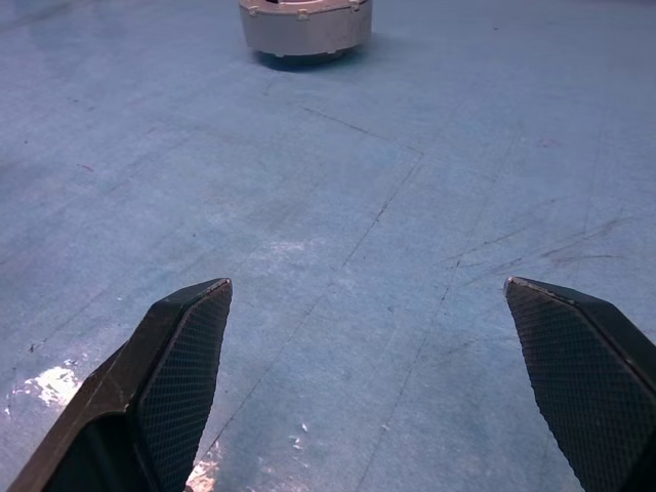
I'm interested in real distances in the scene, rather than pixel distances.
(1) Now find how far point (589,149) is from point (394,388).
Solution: 7 in
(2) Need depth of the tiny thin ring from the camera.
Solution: Can't see any tiny thin ring
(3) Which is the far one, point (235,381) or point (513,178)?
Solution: Point (513,178)
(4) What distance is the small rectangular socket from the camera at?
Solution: Not visible
